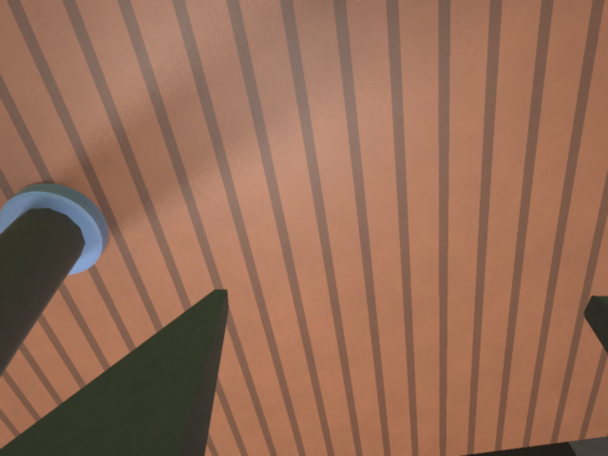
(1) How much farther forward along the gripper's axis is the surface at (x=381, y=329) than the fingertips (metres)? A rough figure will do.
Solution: Roughly 0.30 metres ahead of the tips.
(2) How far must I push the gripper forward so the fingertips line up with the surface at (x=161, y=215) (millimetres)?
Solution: 298 millimetres ahead.
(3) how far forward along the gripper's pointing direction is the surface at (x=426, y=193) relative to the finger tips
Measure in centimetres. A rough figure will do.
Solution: Roughly 31 centimetres ahead of the tips.
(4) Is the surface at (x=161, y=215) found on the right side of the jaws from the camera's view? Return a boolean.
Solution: False
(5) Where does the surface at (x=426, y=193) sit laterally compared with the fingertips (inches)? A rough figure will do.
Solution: 4 inches to the right.
